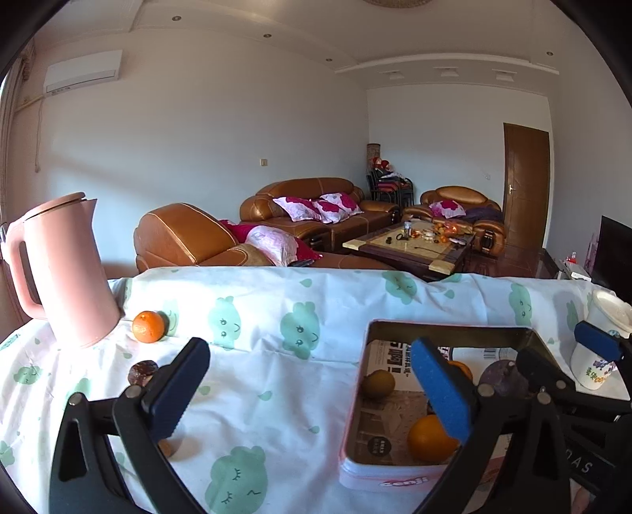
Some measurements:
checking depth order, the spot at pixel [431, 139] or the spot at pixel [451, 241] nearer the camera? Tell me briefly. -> Pretty sure it's the spot at pixel [451, 241].
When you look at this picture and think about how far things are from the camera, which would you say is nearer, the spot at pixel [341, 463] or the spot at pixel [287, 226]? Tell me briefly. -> The spot at pixel [341, 463] is in front.
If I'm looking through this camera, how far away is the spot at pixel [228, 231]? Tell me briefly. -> That's 120 centimetres.
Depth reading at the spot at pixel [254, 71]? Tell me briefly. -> The spot at pixel [254, 71] sits about 217 centimetres away.
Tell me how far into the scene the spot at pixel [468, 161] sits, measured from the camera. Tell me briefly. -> Looks like 313 centimetres.
